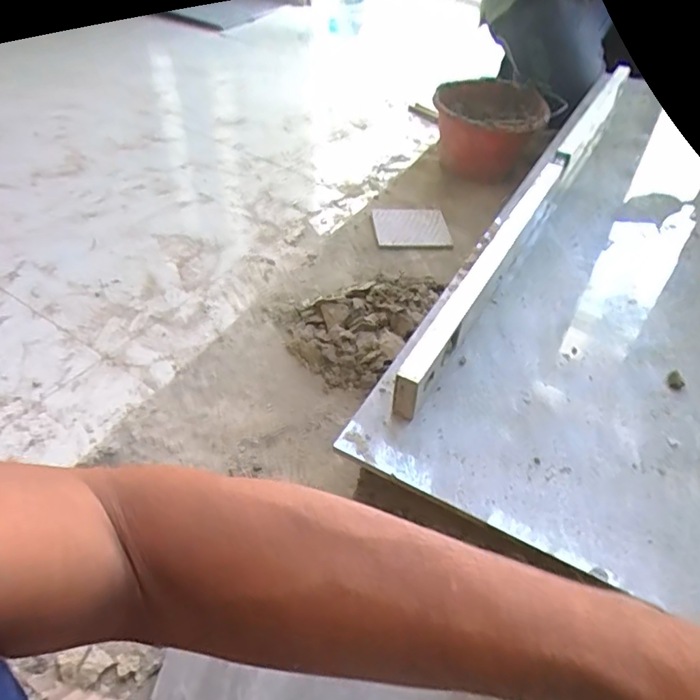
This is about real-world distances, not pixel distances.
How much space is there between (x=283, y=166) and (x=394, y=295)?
87.9 cm

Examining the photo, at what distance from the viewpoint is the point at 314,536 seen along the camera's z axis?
247 millimetres

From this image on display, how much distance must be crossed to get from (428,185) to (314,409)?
638mm

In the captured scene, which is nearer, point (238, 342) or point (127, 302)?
point (238, 342)

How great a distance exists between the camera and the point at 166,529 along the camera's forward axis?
0.24 meters

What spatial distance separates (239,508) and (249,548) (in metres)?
0.02

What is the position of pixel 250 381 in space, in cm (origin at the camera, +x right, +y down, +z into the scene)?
(-14.3, 4.6, 78.3)

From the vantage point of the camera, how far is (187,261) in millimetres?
1205

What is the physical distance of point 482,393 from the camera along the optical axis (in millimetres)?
500

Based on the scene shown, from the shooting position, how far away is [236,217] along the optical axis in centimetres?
141.3

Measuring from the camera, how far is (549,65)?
4.118 feet

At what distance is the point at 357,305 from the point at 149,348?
449 mm

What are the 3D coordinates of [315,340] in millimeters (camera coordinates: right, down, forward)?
(-52, -15, 822)

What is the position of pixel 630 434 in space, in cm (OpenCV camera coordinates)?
(24.5, 7.4, 47.5)

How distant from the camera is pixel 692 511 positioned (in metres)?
0.42

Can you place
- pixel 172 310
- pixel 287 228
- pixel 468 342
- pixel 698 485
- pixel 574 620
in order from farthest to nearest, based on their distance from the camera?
1. pixel 287 228
2. pixel 172 310
3. pixel 468 342
4. pixel 698 485
5. pixel 574 620

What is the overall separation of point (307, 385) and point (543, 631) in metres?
0.58

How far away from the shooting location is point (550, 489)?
43.6cm

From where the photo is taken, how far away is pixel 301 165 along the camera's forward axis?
1.63 meters

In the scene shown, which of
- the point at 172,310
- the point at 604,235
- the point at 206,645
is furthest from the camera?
the point at 172,310

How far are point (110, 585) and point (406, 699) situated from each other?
190 millimetres

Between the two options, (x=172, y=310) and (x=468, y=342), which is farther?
(x=172, y=310)
